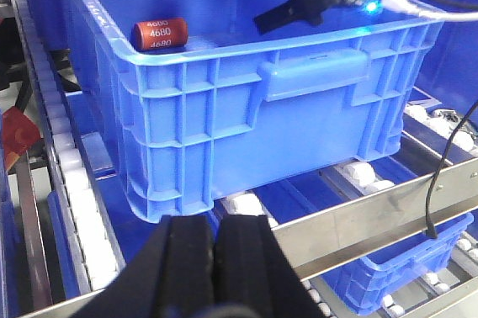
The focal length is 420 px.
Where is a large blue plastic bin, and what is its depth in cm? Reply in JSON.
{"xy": [317, 79], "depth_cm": 35.5}
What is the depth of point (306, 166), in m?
0.439
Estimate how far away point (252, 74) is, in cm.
33.4
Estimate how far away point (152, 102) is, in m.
0.315
